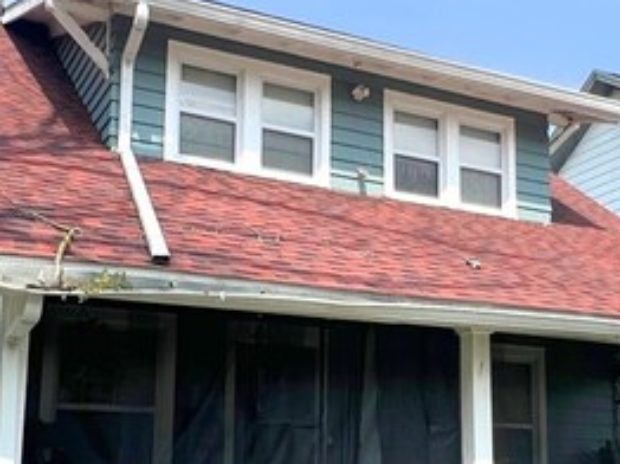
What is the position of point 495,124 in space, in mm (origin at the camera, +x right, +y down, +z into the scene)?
(2123, -1212, 10751)

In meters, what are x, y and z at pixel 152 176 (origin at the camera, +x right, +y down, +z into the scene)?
(-1.36, -0.47, 8.38)

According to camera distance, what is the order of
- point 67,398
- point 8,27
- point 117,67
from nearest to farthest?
point 67,398
point 117,67
point 8,27

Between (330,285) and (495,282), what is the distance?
1.83 metres

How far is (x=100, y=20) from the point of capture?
941cm

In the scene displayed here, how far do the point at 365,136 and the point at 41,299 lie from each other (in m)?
4.66

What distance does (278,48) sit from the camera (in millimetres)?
9425

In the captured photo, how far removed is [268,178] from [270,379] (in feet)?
7.41

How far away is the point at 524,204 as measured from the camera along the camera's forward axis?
10771 millimetres

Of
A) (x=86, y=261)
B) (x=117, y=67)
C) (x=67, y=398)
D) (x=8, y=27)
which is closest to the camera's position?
(x=86, y=261)

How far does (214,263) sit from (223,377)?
1392 millimetres

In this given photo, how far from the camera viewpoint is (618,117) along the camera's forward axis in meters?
11.2

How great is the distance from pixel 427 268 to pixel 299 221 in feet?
3.98

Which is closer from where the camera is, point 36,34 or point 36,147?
point 36,147

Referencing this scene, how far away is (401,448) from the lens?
8095mm

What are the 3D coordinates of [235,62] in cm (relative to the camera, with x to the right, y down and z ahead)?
(-71, -163, 944)

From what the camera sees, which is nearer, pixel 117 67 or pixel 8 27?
pixel 117 67

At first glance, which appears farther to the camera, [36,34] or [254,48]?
[36,34]

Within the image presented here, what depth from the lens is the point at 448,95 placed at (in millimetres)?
10327

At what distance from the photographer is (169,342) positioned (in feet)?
25.2

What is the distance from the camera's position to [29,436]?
7.20 meters

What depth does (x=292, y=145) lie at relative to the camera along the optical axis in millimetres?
9648

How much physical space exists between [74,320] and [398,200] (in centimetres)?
386
